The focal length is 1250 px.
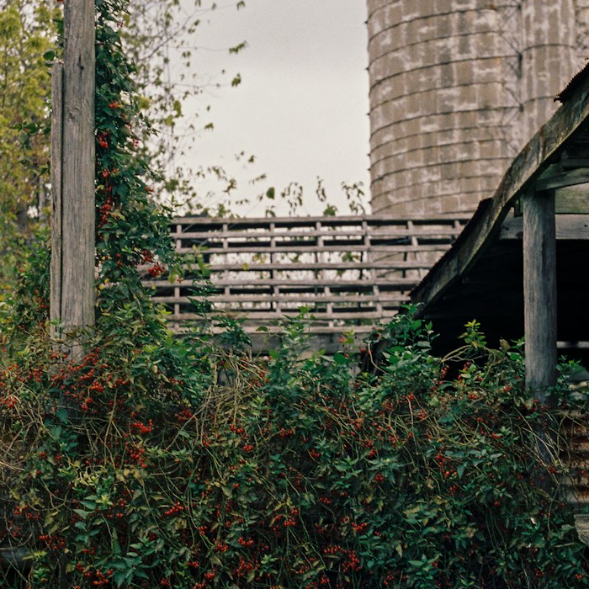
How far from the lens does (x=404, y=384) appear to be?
306 inches

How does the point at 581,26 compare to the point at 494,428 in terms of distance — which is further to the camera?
the point at 581,26

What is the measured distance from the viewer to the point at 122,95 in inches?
344

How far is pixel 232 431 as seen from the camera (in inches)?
294

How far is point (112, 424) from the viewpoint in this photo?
7.54 m

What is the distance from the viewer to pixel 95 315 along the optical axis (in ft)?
26.6

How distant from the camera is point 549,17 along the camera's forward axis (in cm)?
1829

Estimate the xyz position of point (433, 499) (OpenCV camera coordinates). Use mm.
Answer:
(831, 1223, 7405)

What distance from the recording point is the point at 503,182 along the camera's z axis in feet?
26.3

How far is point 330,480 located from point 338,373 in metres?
0.68

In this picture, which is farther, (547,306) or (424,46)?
(424,46)

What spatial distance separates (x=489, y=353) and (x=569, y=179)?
1.24m

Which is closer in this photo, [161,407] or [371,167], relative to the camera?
[161,407]

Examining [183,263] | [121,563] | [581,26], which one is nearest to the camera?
[121,563]

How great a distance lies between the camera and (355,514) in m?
7.42

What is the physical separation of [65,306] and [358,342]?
18.4 ft

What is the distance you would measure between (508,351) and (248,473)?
74.9 inches

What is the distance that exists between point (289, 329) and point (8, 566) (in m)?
2.25

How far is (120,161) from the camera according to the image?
8.36 meters

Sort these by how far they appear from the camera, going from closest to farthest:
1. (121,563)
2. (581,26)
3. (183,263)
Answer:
(121,563), (183,263), (581,26)

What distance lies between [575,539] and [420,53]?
501 inches

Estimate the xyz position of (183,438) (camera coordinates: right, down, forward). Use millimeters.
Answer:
(-671, 870, 7537)

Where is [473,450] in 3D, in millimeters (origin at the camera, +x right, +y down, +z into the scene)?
(1075, 939, 7456)
